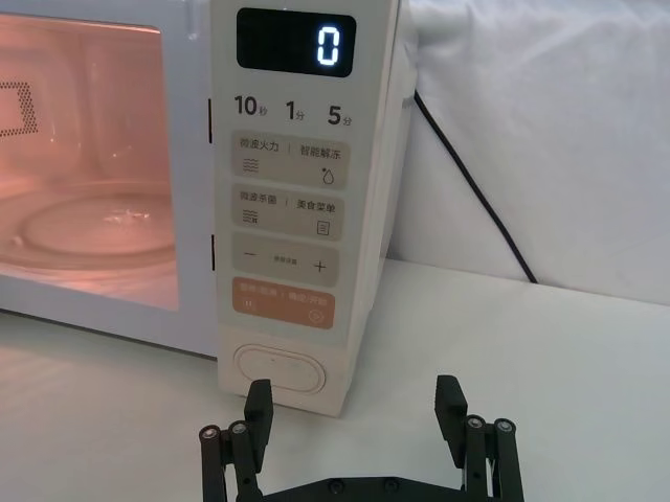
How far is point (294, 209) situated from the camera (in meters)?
0.203

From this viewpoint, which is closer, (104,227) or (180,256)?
(180,256)

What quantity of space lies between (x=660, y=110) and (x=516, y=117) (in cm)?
12.5

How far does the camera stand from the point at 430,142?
45.4cm

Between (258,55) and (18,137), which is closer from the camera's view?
(258,55)

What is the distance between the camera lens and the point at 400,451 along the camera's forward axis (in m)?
0.250

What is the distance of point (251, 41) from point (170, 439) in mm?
220

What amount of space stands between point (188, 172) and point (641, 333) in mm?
431

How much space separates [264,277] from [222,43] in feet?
0.373

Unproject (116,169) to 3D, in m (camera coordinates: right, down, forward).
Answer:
(-0.293, -0.113, 0.554)

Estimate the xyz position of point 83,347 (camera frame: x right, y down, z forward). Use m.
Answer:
(-0.188, 0.071, 0.307)

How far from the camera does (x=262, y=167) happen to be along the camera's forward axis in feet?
0.650

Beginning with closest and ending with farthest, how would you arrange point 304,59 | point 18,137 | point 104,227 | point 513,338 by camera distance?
point 304,59 < point 513,338 < point 104,227 < point 18,137

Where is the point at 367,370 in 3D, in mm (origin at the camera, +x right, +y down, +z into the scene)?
(26, 90, 315)

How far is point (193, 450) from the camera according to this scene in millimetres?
237

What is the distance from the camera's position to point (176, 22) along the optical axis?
181 millimetres

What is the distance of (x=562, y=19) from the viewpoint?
15.00 inches

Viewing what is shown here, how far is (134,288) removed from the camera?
30.2 cm

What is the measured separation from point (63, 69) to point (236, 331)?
46.7 cm

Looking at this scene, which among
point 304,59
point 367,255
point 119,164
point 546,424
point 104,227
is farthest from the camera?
point 119,164

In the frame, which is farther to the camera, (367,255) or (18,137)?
(18,137)

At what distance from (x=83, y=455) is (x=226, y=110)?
204 millimetres

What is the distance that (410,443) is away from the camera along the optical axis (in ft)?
0.838
